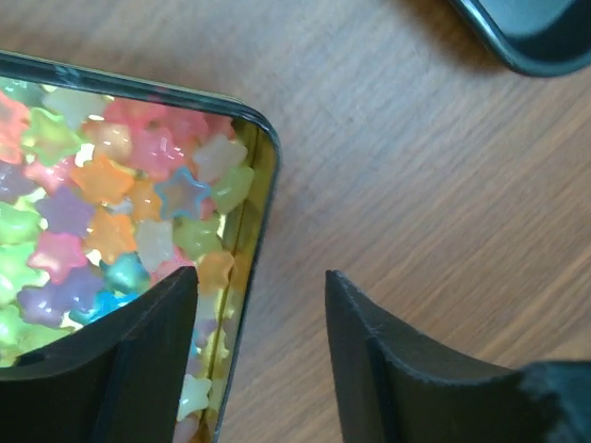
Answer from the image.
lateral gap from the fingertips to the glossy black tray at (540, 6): Right: 119 mm.
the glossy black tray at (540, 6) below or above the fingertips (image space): Above.
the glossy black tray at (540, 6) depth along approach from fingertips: 100 mm.
